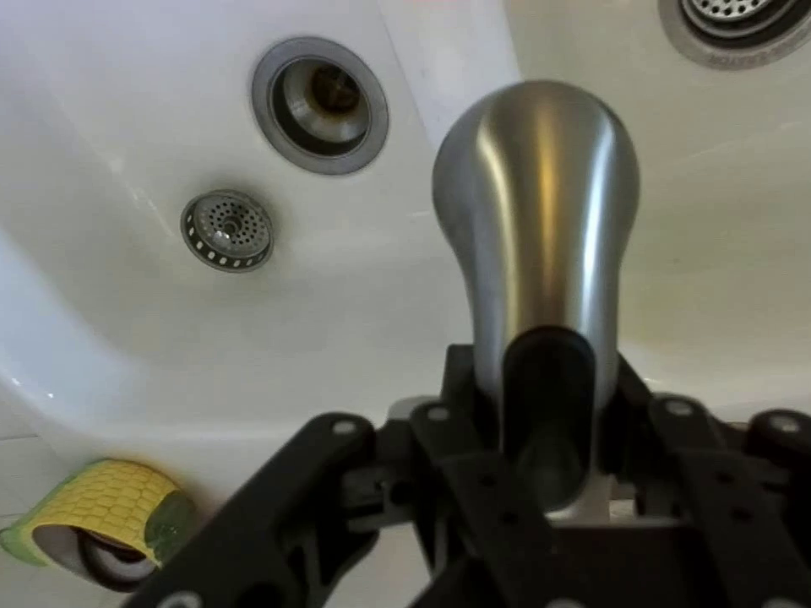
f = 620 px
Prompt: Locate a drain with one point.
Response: (319,106)

